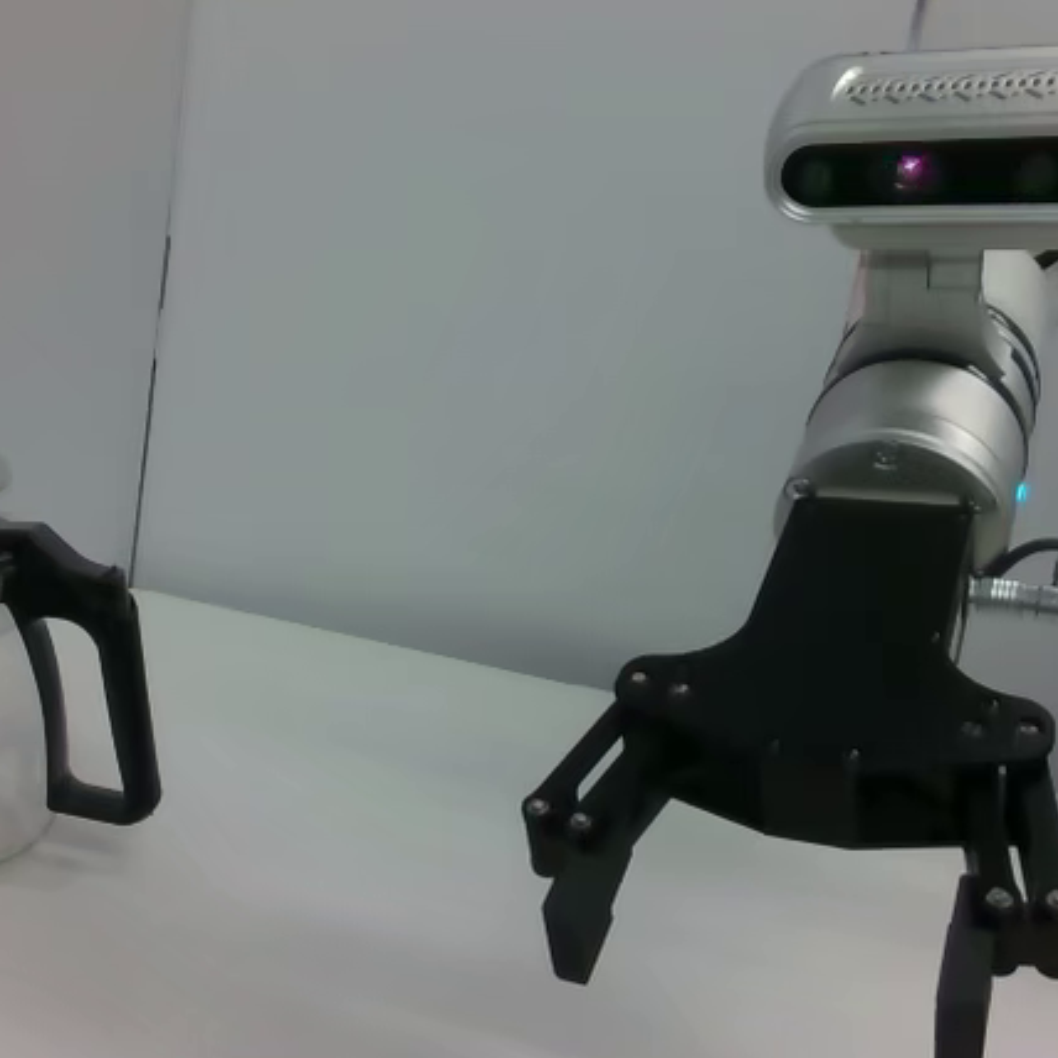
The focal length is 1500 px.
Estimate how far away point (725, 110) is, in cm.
82.1
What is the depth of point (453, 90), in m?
0.844
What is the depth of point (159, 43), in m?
0.834
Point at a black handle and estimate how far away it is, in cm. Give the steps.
Location: (53, 582)
Edge pixels: (48, 528), (121, 823)
Apparent size = sqrt((121 - 48)**2 + (823 - 528)**2) = 304 px
True size ~ 11.0 cm
Distance = focal length * true size / apparent size = 1500 * 11.0 / 304 = 54.3 cm
